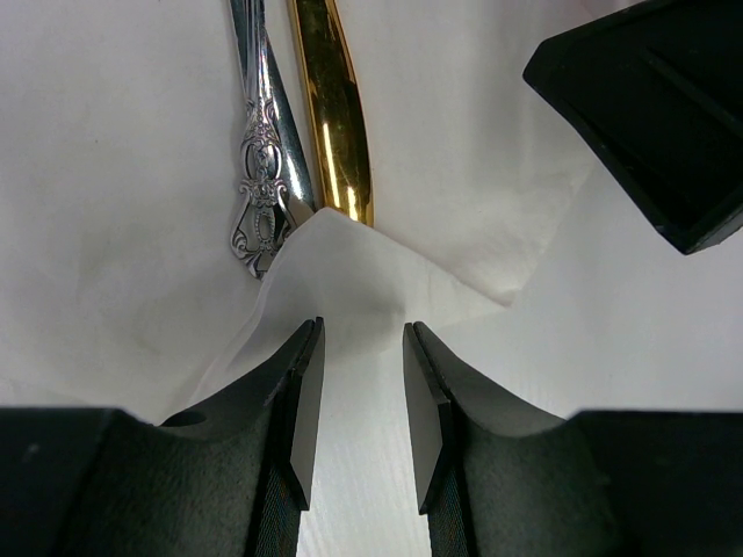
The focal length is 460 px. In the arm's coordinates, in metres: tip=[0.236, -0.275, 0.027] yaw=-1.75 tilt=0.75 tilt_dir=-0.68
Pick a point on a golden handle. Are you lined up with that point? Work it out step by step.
Golden handle: pixel (331, 87)
Where the gripper would land if lowered straight down: (347, 324)
Error right in the image ≈ -0.007 m
Error up in the image ≈ 0.077 m
Image right, in the arm's axes = (cos(yaw), sin(yaw)) = (cos(-1.75), sin(-1.75)) = (-0.178, -0.984)
Image up, in the arm's axes = (-sin(yaw), cos(yaw)) = (0.984, -0.178)
Move = error right × image right + error up × image up = -0.007 × (-0.178, -0.984) + 0.077 × (0.984, -0.178) = (0.077, -0.007) m
Goal = tip + move = (0.236, -0.275) + (0.077, -0.007) = (0.313, -0.282) m
Length of the move = √(0.077² + (-0.007)²) = 0.077 m
Lined up (within 0.02 m)? 0.077 ≥ 0.02, so no
